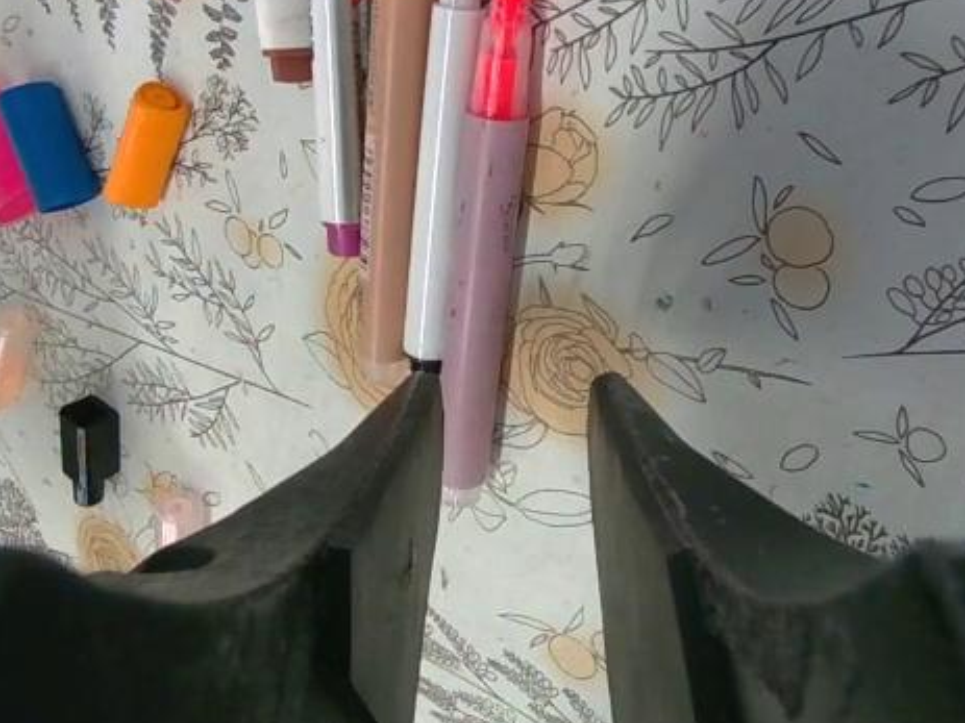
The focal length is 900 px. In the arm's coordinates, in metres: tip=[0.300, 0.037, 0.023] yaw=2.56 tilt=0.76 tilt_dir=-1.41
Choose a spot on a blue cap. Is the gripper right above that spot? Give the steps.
Blue cap: pixel (32, 105)
Spot straight below the gripper: (575, 347)
Gap right in the picture: about -0.149 m
Gap up in the picture: about 0.036 m
Picture right, in the arm's axes = (cos(yaw), sin(yaw)) = (cos(2.56), sin(2.56)) = (-0.836, 0.549)
Picture up, in the arm's axes = (-sin(yaw), cos(yaw)) = (-0.549, -0.836)
Move = gap right * picture right + gap up * picture up = -0.149 * (-0.836, 0.549) + 0.036 * (-0.549, -0.836) = (0.105, -0.112) m
New position = tip + move = (0.300, 0.037) + (0.105, -0.112) = (0.405, -0.075) m
Length of the move = sqrt(0.105^2 + (-0.112)^2) = 0.154 m
Lined up (within 0.02 m)? 0.154 >= 0.02, so no
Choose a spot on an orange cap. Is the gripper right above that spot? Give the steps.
Orange cap: pixel (155, 126)
Spot straight below the gripper: (575, 347)
Gap right in the picture: about -0.104 m
Gap up in the picture: about 0.033 m
Picture right, in the arm's axes = (cos(yaw), sin(yaw)) = (cos(2.56), sin(2.56)) = (-0.836, 0.549)
Picture up, in the arm's axes = (-sin(yaw), cos(yaw)) = (-0.549, -0.836)
Move = gap right * picture right + gap up * picture up = -0.104 * (-0.836, 0.549) + 0.033 * (-0.549, -0.836) = (0.069, -0.085) m
New position = tip + move = (0.300, 0.037) + (0.069, -0.085) = (0.369, -0.048) m
Length of the move = sqrt(0.069^2 + (-0.085)^2) = 0.109 m
Lined up (within 0.02 m)? 0.109 >= 0.02, so no
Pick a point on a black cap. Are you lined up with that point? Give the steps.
Black cap: pixel (88, 417)
Spot straight below the gripper: (575, 347)
Gap right in the picture: about -0.158 m
Gap up in the picture: about -0.056 m
Picture right, in the arm's axes = (cos(yaw), sin(yaw)) = (cos(2.56), sin(2.56)) = (-0.836, 0.549)
Picture up, in the arm's axes = (-sin(yaw), cos(yaw)) = (-0.549, -0.836)
Move = gap right * picture right + gap up * picture up = -0.158 * (-0.836, 0.549) + (-0.056) * (-0.549, -0.836) = (0.163, -0.040) m
New position = tip + move = (0.300, 0.037) + (0.163, -0.040) = (0.463, -0.003) m
Length of the move = sqrt(0.163^2 + (-0.040)^2) = 0.168 m
Lined up (within 0.02 m)? 0.168 >= 0.02, so no
